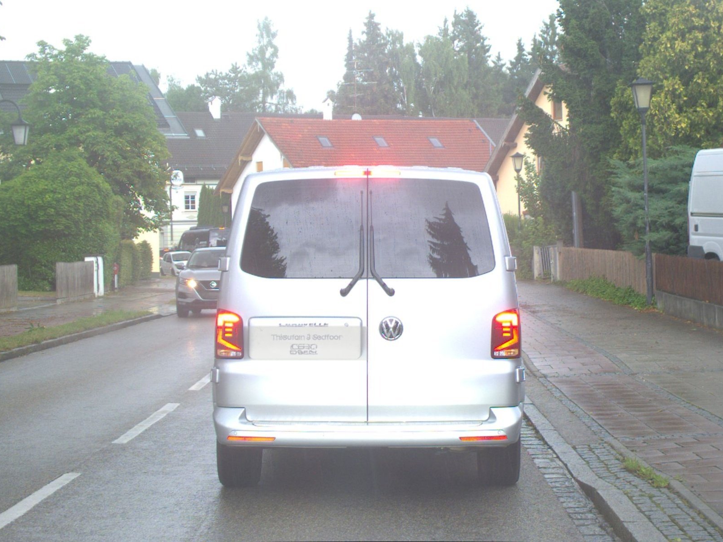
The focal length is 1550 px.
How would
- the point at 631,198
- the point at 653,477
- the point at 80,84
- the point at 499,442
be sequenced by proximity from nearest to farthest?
the point at 499,442
the point at 653,477
the point at 631,198
the point at 80,84

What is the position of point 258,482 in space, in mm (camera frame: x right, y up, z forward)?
(-581, -1179, 8712)

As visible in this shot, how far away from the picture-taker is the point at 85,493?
31.4ft

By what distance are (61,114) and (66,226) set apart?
28.8 feet

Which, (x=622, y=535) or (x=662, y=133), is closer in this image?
(x=622, y=535)

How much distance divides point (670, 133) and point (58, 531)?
77.5 ft

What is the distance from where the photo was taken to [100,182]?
49.0 metres

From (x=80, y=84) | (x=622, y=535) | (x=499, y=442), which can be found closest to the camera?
(x=622, y=535)

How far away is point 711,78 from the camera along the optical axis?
3054 cm

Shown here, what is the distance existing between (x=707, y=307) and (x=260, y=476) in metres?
16.9

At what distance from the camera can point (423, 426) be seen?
866cm

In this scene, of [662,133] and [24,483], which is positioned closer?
[24,483]

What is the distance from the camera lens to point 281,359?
28.7 feet

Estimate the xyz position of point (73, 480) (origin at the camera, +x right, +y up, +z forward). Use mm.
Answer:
(-1853, -1339, 9997)

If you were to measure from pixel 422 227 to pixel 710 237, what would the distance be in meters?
17.7

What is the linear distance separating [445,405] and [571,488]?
2.73 feet

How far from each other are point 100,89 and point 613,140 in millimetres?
26058

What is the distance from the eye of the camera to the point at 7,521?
27.9 feet

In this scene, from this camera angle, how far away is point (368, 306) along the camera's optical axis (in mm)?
8699

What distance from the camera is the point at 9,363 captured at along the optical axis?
20722 millimetres

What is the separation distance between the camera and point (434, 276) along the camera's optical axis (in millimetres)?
8674

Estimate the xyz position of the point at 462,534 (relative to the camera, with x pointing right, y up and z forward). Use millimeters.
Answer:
(560, -1448, 8570)

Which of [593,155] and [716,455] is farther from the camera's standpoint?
[593,155]
